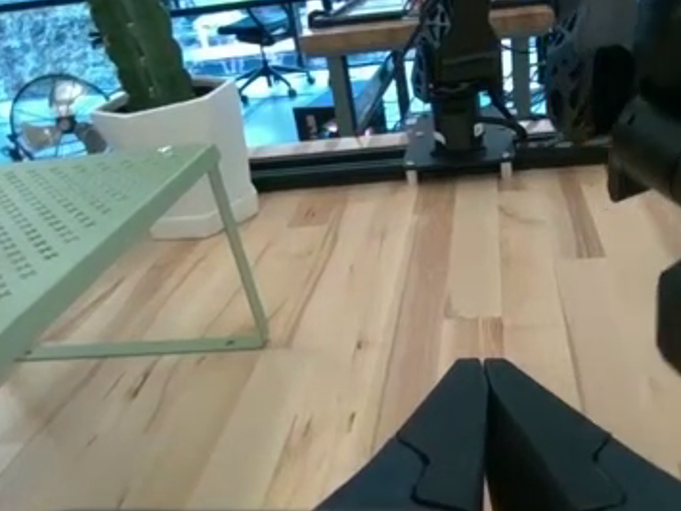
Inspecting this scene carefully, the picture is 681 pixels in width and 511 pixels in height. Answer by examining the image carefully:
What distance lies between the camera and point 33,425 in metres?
0.46

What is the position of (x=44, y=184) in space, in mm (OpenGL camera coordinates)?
(-177, 42, -407)

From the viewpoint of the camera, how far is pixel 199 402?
441 mm

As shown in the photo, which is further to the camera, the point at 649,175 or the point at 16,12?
the point at 16,12

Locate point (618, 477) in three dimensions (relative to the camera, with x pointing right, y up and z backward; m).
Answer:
(0.029, -0.023, -0.060)

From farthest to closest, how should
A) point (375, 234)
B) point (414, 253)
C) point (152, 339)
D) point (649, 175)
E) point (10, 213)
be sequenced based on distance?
point (375, 234), point (414, 253), point (152, 339), point (10, 213), point (649, 175)

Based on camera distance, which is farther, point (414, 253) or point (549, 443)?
point (414, 253)

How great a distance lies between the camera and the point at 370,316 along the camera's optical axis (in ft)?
1.63

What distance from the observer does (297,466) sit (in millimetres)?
368

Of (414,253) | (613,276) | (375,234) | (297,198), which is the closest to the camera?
(613,276)

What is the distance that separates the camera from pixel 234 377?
459 mm

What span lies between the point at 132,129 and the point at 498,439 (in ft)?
2.02

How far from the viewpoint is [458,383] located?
9.1 centimetres

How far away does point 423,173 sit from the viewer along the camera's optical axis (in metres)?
0.74

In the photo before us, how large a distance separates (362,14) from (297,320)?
1.77 metres

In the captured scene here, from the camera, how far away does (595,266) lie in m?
0.50

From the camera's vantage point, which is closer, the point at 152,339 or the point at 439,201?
the point at 152,339

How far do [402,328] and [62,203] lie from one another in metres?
0.24

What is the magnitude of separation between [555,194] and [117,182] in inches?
17.45

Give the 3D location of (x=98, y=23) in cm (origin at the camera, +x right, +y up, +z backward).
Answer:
(-23.1, 22.4, -64.7)

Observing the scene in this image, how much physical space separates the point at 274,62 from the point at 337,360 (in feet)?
12.36

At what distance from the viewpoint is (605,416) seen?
34.7cm

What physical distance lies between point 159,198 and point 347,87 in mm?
1776
